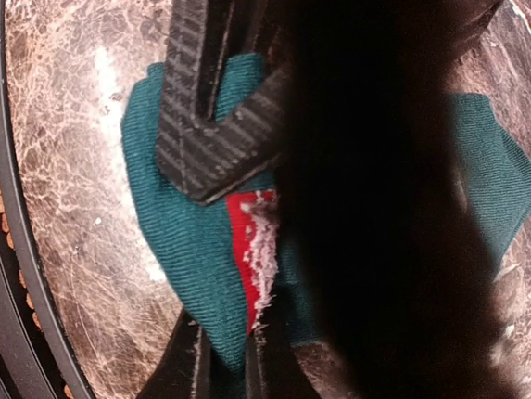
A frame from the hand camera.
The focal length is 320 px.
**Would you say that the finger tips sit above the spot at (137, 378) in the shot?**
yes

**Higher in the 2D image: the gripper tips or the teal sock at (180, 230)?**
the teal sock at (180, 230)

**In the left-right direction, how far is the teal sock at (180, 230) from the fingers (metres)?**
0.010 to the left

